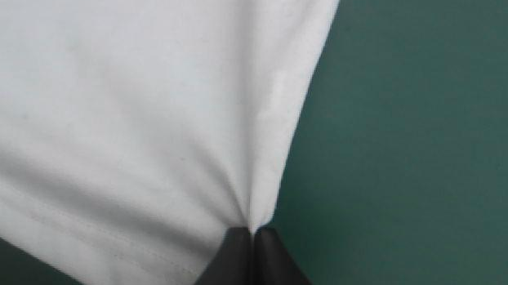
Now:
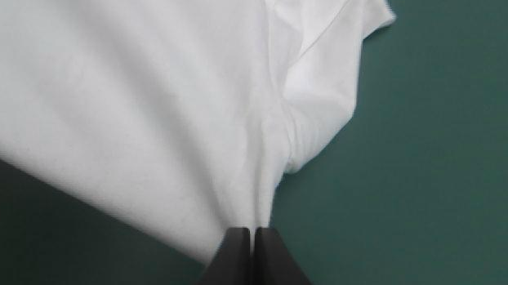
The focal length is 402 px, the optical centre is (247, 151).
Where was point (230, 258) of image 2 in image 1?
on the gripper
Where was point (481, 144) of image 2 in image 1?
out of view
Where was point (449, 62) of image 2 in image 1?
out of view
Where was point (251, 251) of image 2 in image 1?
on the gripper
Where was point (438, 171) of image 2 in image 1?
out of view
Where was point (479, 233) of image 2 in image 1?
out of view
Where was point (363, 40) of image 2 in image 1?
out of view
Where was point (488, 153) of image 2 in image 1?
out of view
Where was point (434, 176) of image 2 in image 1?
out of view
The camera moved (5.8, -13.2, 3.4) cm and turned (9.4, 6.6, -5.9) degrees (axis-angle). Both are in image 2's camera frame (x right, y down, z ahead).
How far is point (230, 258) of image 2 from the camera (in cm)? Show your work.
In image 1: it moves with the camera, so can't triangulate
Depth by eye ≈ 9.8 cm
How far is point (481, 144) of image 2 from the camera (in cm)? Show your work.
In image 1: out of view, so can't triangulate
Depth by eye ≈ 27.3 cm
